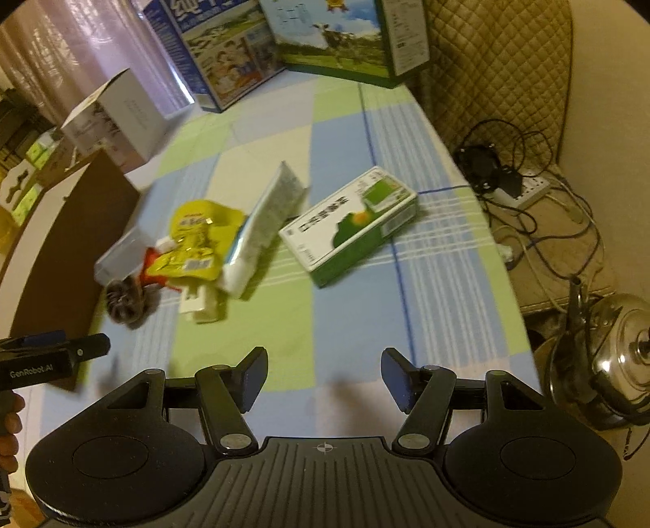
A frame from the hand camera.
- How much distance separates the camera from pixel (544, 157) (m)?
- Maybe 0.586 metres.
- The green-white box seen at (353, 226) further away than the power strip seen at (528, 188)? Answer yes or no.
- No.
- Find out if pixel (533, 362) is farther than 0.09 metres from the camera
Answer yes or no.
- Yes.
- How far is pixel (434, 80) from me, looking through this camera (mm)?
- Estimated at 485 millimetres.
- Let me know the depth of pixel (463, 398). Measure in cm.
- Around 8.3 centimetres.
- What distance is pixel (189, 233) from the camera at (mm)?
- 279 millimetres.
